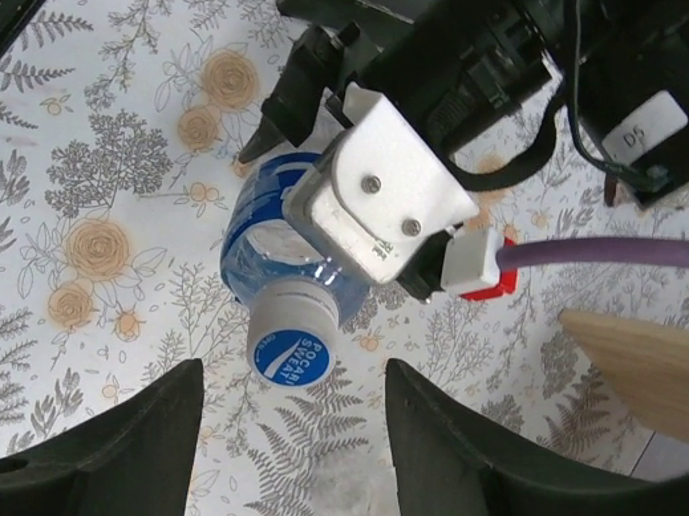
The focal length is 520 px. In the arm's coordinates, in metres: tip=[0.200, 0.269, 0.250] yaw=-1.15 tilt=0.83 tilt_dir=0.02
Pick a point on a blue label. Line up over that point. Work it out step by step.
Blue label: at (290, 357)
Spot straight below the gripper: (269, 356)
Error right in the picture ~ 0.007 m
Error up in the picture ~ 0.000 m
Picture right, in the arm's axes = (cos(yaw), sin(yaw)) = (cos(-1.15), sin(-1.15)) = (0.408, -0.913)
Picture up, in the arm's axes = (-sin(yaw), cos(yaw)) = (0.913, 0.408)
Move = error right * picture right + error up * picture up = 0.007 * (0.408, -0.913) + 0.000 * (0.913, 0.408) = (0.003, -0.006) m
Target = tip + move = (0.200, 0.269) + (0.003, -0.006) = (0.203, 0.263) m
Length of the move = sqrt(0.003**2 + (-0.006)**2) = 0.007 m
Lined up before moving (within 0.02 m)? 0.007 < 0.02, so yes
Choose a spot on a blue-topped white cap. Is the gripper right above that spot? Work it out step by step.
Blue-topped white cap: at (292, 330)
Spot straight below the gripper: (269, 356)
Error right in the picture ~ 0.005 m
Error up in the picture ~ 0.010 m
Picture right, in the arm's axes = (cos(yaw), sin(yaw)) = (cos(-1.15), sin(-1.15)) = (0.408, -0.913)
Picture up, in the arm's axes = (-sin(yaw), cos(yaw)) = (0.913, 0.408)
Move = error right * picture right + error up * picture up = 0.005 * (0.408, -0.913) + 0.010 * (0.913, 0.408) = (0.011, 0.000) m
Target = tip + move = (0.200, 0.269) + (0.011, 0.000) = (0.211, 0.269) m
Length of the move = sqrt(0.011**2 + 0.000**2) = 0.011 m
Lined up (within 0.02 m)? 0.011 < 0.02, so yes
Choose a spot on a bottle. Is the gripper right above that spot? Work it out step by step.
Bottle: at (299, 295)
Spot straight below the gripper: (269, 356)
Error right in the picture ~ 0.012 m
Error up in the picture ~ 0.020 m
Picture right, in the arm's axes = (cos(yaw), sin(yaw)) = (cos(-1.15), sin(-1.15)) = (0.408, -0.913)
Picture up, in the arm's axes = (-sin(yaw), cos(yaw)) = (0.913, 0.408)
Move = error right * picture right + error up * picture up = 0.012 * (0.408, -0.913) + 0.020 * (0.913, 0.408) = (0.023, -0.003) m
Target = tip + move = (0.200, 0.269) + (0.023, -0.003) = (0.223, 0.266) m
Length of the move = sqrt(0.023**2 + (-0.003)**2) = 0.023 m
Lined up (within 0.02 m)? 0.023 >= 0.02, so no
